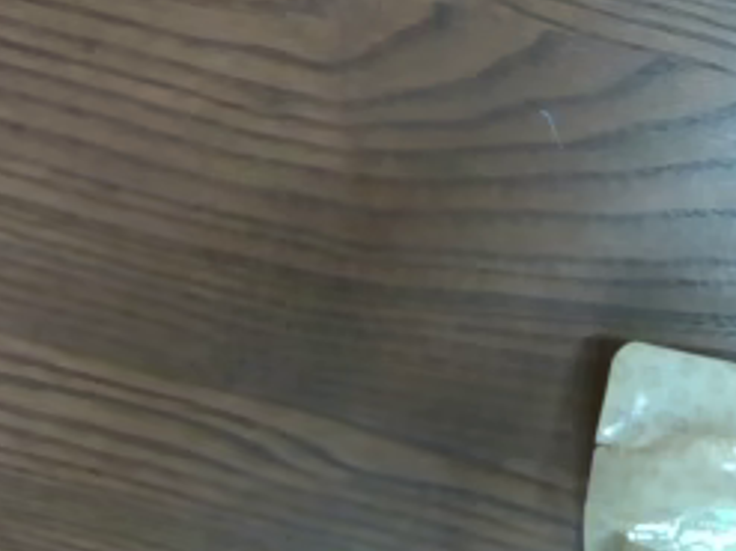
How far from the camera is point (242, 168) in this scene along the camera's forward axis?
28.6 centimetres

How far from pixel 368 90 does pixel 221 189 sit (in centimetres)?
5.0

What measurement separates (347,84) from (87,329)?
103 millimetres

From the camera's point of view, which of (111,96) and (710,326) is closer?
(710,326)

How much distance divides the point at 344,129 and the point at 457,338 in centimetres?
6.6

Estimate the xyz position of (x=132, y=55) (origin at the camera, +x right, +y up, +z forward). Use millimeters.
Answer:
(-63, 60, 290)

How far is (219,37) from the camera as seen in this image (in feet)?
0.93

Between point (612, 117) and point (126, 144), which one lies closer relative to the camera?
point (612, 117)

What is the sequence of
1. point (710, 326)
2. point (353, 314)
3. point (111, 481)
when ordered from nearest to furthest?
point (710, 326) → point (353, 314) → point (111, 481)

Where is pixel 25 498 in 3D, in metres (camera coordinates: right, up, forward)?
(-0.099, -0.067, 0.310)

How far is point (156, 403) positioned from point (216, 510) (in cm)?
3.6

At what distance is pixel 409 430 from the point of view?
0.28 metres

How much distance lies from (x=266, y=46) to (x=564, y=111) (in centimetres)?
8.4

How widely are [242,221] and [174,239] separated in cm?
2.1

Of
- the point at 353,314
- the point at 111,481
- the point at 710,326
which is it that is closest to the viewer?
the point at 710,326

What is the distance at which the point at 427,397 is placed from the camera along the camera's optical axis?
0.918ft

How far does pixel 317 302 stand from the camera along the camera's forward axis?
28.4 cm

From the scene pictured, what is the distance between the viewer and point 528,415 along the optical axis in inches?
10.77

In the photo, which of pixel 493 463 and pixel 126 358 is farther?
pixel 126 358

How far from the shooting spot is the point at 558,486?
0.27m

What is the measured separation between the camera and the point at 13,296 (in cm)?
30.5

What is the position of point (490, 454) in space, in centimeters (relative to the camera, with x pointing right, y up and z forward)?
(3.5, -5.2, 27.7)

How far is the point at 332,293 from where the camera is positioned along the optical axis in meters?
0.28
